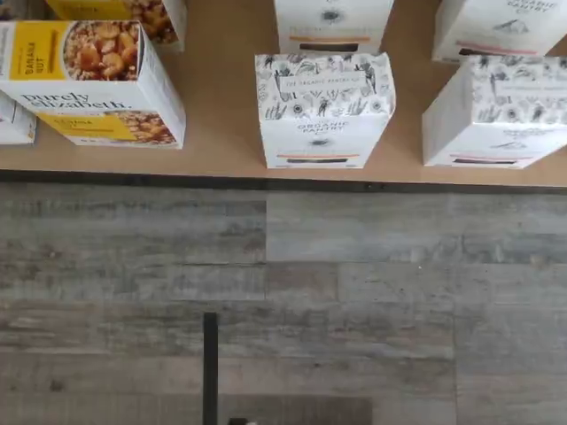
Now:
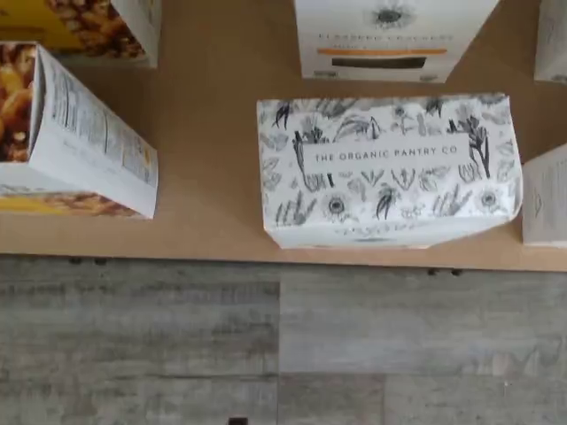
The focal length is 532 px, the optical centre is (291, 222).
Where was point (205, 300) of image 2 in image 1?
[214, 213]
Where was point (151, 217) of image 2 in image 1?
[180, 148]
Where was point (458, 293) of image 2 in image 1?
[388, 207]
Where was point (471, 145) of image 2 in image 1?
[366, 77]
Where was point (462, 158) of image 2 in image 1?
[362, 83]
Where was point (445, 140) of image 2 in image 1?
[353, 74]
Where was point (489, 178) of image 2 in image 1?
[376, 94]
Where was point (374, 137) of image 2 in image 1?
[317, 73]
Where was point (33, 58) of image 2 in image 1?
[137, 29]
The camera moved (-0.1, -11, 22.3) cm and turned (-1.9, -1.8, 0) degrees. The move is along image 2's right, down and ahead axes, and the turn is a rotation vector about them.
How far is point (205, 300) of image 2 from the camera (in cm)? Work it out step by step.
In image 1: (214, 213)
Lens distortion: small
Corrected for the turn = (214, 213) rotated by (1.9, 1.8, 0) degrees = (231, 195)
Parallax in y = 195 - 300 = -105 px
Pixels from centre = 195 - 222 = -27 px
Depth = (focal length × move down - pixels from centre × move ahead) / parallax = (532 × (-11) - (-27) × 22.3) / (-105) = (-5852 - (-602.1)) / (-105) = -5249.9 / (-105) = 50.0 cm
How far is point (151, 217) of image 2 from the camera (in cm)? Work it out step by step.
In image 1: (180, 148)
Lens distortion: small
Corrected for the turn = (180, 148) rotated by (1.9, 1.8, 0) degrees = (197, 130)
Parallax in y = 130 - 217 = -87 px
Pixels from centre = 130 - 222 = -92 px
Depth = (focal length × move down - pixels from centre × move ahead) / parallax = (532 × (-11) - (-92) × 22.3) / (-87) = (-5852 - (-2051.6)) / (-87) = -3800.4 / (-87) = 43.7 cm
